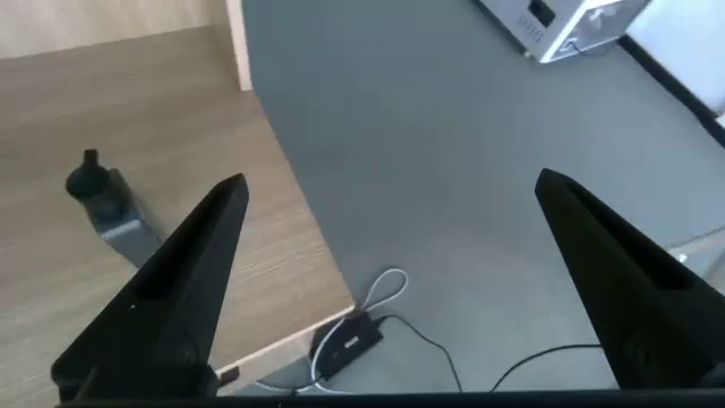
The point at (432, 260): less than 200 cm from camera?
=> Yes.
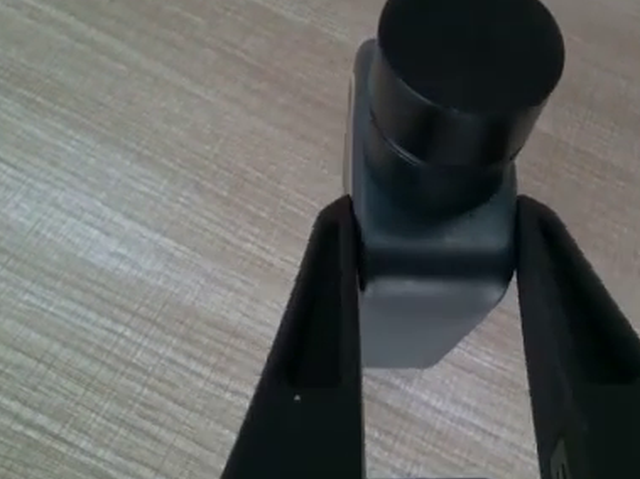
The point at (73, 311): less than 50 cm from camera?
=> Yes.
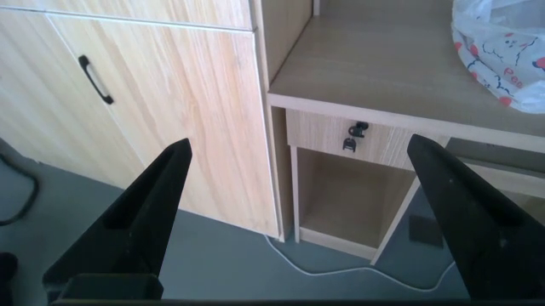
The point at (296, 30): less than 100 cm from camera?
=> Yes.
